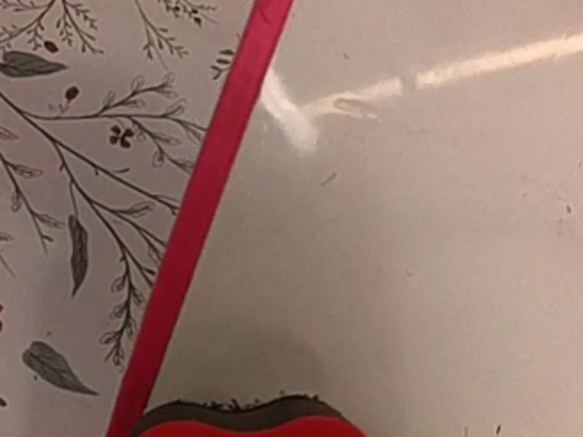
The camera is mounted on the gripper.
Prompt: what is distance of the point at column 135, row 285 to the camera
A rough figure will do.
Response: About 24 cm

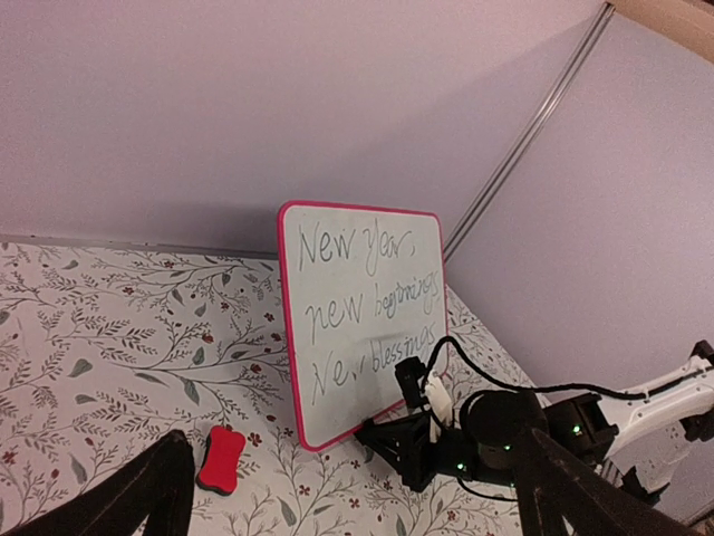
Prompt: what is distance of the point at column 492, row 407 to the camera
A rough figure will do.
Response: About 32 cm

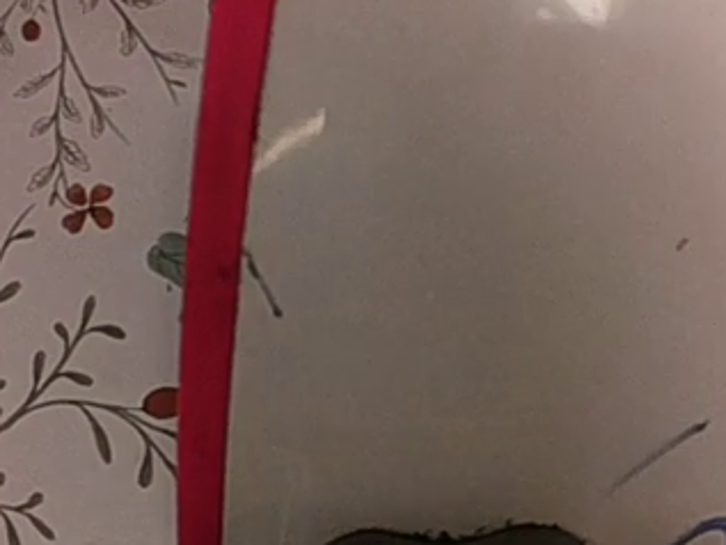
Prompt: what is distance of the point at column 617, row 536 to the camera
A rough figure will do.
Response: About 9 cm

